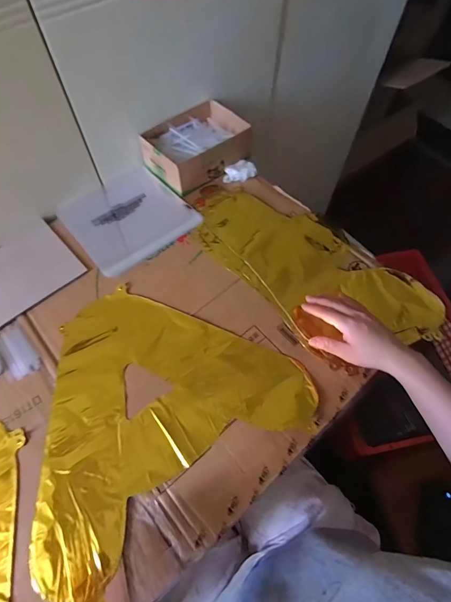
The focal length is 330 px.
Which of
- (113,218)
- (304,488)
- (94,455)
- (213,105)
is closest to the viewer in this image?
(94,455)

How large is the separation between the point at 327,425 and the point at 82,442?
0.328 m

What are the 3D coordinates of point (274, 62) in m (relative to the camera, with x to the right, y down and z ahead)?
(0.107, -0.523, 0.746)

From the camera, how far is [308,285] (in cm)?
54.0

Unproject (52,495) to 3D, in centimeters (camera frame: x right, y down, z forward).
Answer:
(-21.0, 23.6, 38.9)

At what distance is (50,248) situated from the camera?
629mm

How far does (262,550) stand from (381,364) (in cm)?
35.4

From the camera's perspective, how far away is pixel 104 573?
14.09 inches

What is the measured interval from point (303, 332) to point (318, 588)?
310 millimetres

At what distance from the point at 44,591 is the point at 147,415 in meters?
0.209

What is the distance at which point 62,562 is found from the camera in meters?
0.360

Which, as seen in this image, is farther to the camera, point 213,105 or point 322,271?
point 213,105

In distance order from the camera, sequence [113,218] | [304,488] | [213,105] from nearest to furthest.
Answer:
[304,488], [113,218], [213,105]

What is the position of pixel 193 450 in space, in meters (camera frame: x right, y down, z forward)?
(-0.042, 0.194, 0.421)

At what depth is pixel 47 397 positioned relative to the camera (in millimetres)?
455

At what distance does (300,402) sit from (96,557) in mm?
306

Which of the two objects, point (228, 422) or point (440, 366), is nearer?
point (228, 422)

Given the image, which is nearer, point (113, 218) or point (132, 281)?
point (132, 281)

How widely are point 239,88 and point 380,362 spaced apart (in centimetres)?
68.3

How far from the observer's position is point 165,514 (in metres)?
0.391

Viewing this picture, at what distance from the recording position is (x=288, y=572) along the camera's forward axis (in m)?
0.376

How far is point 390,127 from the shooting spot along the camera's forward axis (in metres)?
1.732

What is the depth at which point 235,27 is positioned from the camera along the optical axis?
27.24 inches
